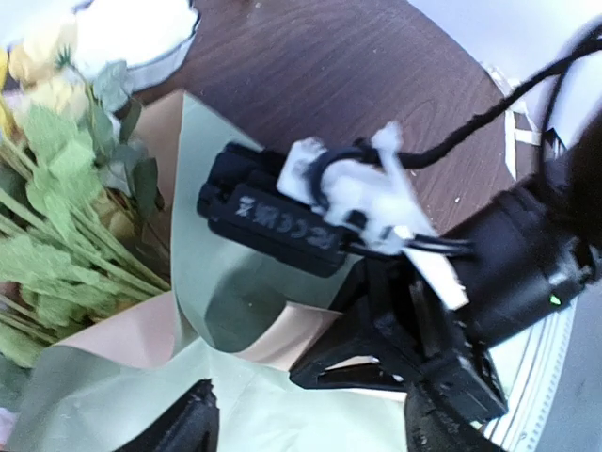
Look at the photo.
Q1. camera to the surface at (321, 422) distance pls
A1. 20.2 centimeters.

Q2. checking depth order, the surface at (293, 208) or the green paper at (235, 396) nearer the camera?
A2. The surface at (293, 208).

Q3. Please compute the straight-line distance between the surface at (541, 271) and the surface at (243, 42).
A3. 35.7 centimeters.

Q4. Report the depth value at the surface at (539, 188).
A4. 10.3 centimeters.

